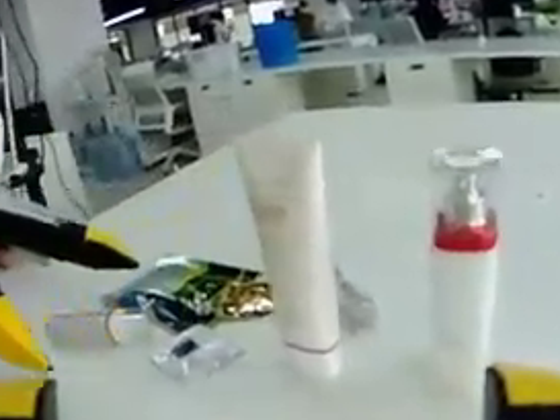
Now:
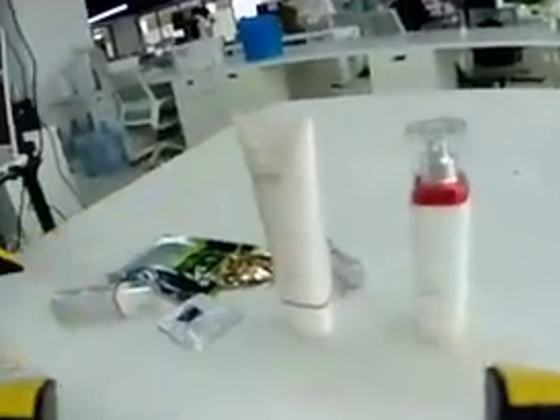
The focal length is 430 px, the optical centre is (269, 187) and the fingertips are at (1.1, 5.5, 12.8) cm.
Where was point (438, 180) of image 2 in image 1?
[464, 221]
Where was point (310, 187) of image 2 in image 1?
[318, 217]
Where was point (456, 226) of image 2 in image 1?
[482, 272]
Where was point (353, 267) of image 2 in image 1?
[364, 305]
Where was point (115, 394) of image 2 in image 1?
out of view
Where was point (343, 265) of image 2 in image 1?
[353, 302]
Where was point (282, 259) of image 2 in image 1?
[285, 300]
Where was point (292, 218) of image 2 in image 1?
[297, 255]
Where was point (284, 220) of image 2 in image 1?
[288, 258]
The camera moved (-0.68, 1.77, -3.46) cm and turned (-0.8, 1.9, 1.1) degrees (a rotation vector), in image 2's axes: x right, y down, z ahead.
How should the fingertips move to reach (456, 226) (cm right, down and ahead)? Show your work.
Same point in image 1: (482, 272)
Lens distortion: too large to triangulate
Depth ≈ 25.5 cm
Right of the camera ≈ 11.9 cm
Down from the camera ≈ 2.5 cm
From the fingertips = (right, down, depth) − fingertips = (11.9, 2.5, 25.5) − (1.1, 5.5, 12.8) = (10.8, -3.0, 12.7) cm
Between the fingers? no
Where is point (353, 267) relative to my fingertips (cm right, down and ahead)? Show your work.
Same point in image 1: (364, 305)
Lens distortion: too large to triangulate
Depth ≈ 37.8 cm
Right of the camera ≈ 7.6 cm
Down from the camera ≈ 7.2 cm
From the fingertips = (right, down, depth) − fingertips = (7.6, 7.2, 37.8) − (1.1, 5.5, 12.8) = (6.5, 1.7, 25.0) cm
Between the fingers? no
